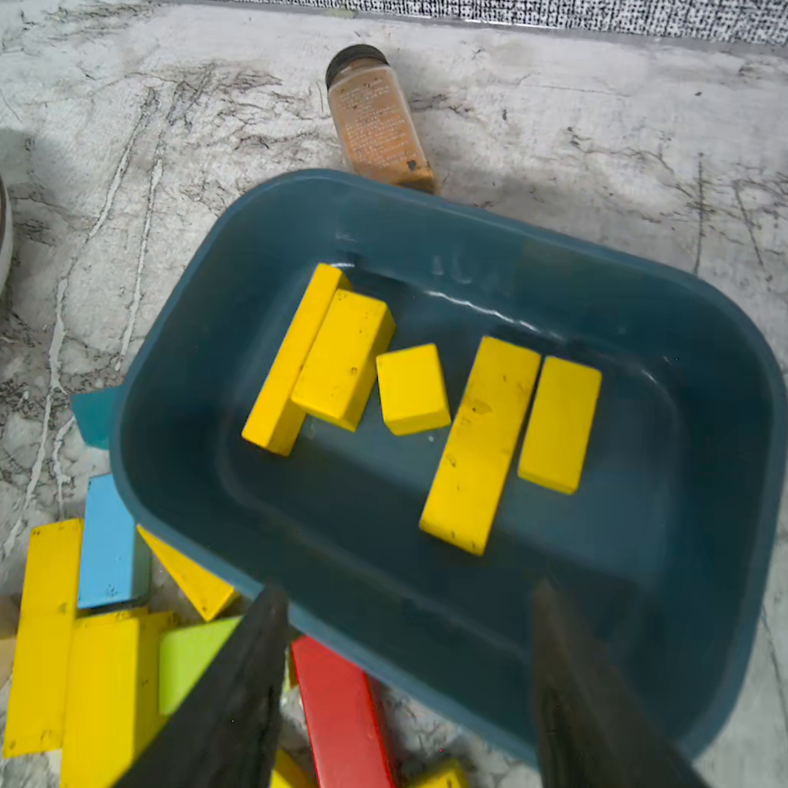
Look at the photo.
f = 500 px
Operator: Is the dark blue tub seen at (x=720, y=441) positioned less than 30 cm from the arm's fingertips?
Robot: Yep.
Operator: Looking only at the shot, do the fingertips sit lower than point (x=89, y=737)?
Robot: Nope.
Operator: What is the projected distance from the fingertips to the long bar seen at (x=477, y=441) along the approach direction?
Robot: 12.4 cm.
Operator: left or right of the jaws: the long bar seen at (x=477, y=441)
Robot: Right.
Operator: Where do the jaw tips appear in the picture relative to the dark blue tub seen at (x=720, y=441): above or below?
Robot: Below.
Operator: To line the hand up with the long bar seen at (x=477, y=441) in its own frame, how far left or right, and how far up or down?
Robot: Right 3.1 cm, down 5.7 cm.
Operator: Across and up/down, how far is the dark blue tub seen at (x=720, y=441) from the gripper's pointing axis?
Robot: Right 12.2 cm, down 3.7 cm.
